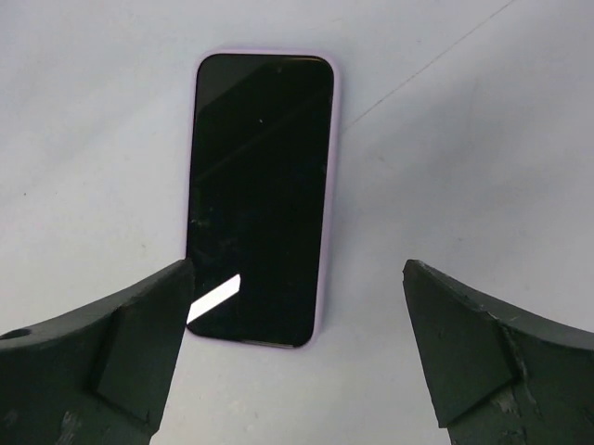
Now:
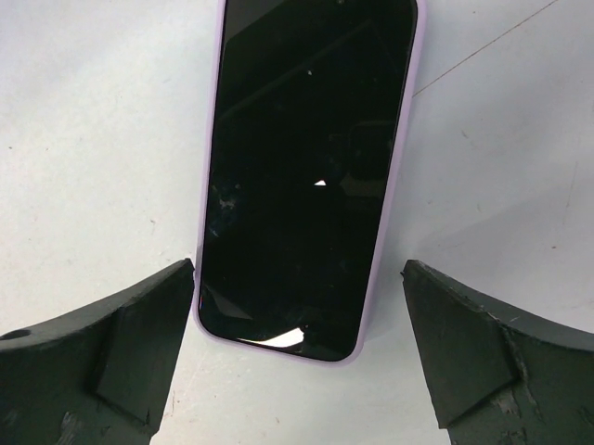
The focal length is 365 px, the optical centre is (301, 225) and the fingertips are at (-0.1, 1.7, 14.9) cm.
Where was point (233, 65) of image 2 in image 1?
[203, 121]
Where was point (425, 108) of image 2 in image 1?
[350, 142]
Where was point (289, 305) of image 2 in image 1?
[257, 303]
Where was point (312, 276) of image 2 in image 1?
[274, 278]
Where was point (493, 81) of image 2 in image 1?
[396, 119]
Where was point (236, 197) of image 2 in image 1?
[210, 218]
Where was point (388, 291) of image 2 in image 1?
[337, 288]
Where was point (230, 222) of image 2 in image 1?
[206, 238]
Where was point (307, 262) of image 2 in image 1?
[269, 267]
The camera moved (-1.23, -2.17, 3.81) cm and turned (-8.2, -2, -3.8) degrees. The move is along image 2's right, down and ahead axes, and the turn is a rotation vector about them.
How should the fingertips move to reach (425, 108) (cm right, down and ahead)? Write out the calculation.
Match in image 1: (350, 142)
Lens distortion: small
Corrected for the turn = (350, 142) rotated by (8.2, 2, 3.8) degrees = (373, 88)
Shift in x = 373 - 425 = -52 px
Pixels from centre = 373 - 301 = 72 px
Depth = (focal length × move right - pixels from centre × move ahead) / shift = (365 × (-1.23) - 72 × 3.81) / (-52) = (-448.95 - 274.32) / (-52) = -723.27 / (-52) = 13.9 cm
Right of the camera = (x - centre x) × depth / focal length = (425 - 301) × 13.9 / 365 = 4.7 cm
Down from the camera = (y - centre y) × depth / focal length = (108 - 225) × 13.9 / 365 = -4.5 cm
Offset = (right, down, depth) - fingertips = (4.7, -4.5, 13.9) - (-0.1, 1.7, 14.9) = (4.8, -6.2, -1.0) cm
Between the fingers? no
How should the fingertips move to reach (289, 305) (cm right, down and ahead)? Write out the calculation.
Match in image 1: (257, 303)
Lens distortion: small
Corrected for the turn = (257, 303) rotated by (8.2, 2, 3.8) degrees = (267, 247)
Shift in y = 247 - 305 = -58 px
Pixels from centre = 247 - 225 = 22 px
Depth = (focal length × move down - pixels from centre × move ahead) / shift = (365 × (-2.17) - 22 × 3.81) / (-58) = (-792.05 - 83.82) / (-58) = -875.87 / (-58) = 15.1 cm
Right of the camera = (x - centre x) × depth / focal length = (289 - 301) × 15.1 / 365 = -0.5 cm
Down from the camera = (y - centre y) × depth / focal length = (305 - 225) × 15.1 / 365 = 3.3 cm
Offset = (right, down, depth) - fingertips = (-0.5, 3.3, 15.1) - (-0.1, 1.7, 14.9) = (-0.4, 1.6, 0.2) cm
Between the fingers? maybe
